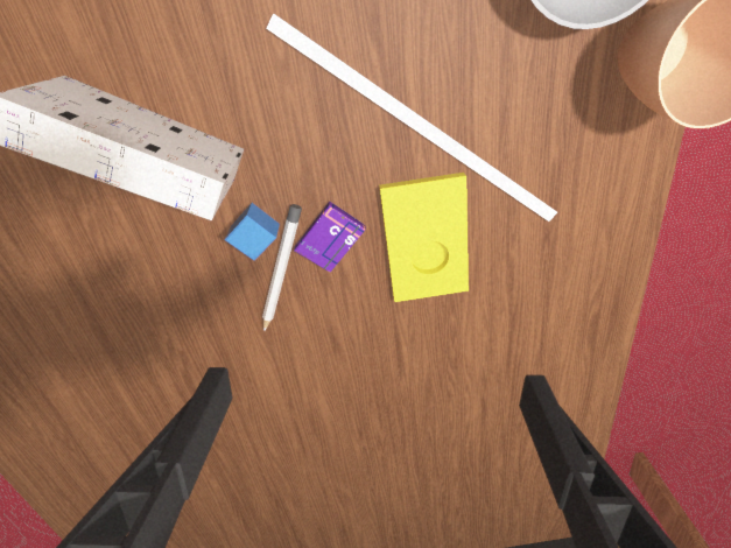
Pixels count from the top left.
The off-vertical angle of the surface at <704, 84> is 14°.
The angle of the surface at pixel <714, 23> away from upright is 17°.
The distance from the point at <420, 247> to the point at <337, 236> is 8.3 centimeters.
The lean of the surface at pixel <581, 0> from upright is 42°.
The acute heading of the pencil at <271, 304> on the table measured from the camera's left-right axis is 72°.
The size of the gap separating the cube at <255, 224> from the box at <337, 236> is 2.4 centimeters.
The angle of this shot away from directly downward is 32°.
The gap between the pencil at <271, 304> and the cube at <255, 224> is 0.5 centimeters.
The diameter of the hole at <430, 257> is 3.7 centimeters.
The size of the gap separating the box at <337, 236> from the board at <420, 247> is 1.8 centimeters.
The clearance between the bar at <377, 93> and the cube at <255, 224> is 13.0 centimeters.
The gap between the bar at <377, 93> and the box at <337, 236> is 9.3 centimeters.
